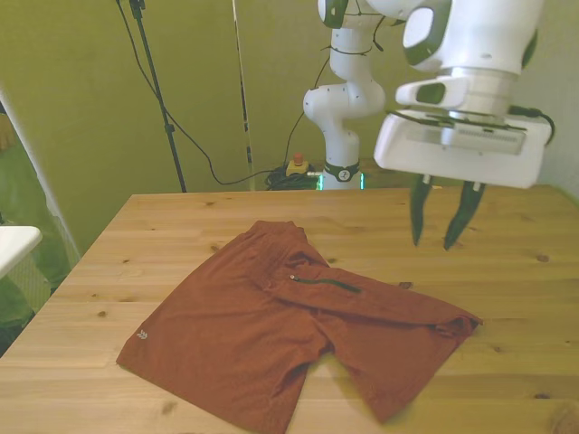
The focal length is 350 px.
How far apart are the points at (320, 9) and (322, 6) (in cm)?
1.1
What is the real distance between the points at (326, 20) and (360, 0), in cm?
8.4
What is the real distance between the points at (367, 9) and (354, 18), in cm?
3.2
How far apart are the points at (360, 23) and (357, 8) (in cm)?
3.5
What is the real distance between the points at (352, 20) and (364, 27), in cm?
4.2
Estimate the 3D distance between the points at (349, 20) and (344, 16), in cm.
1.7
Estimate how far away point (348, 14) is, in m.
0.760
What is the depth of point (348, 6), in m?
0.749
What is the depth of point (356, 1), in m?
0.737
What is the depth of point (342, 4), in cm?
73.7
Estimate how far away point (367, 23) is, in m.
0.783
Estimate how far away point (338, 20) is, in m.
0.770
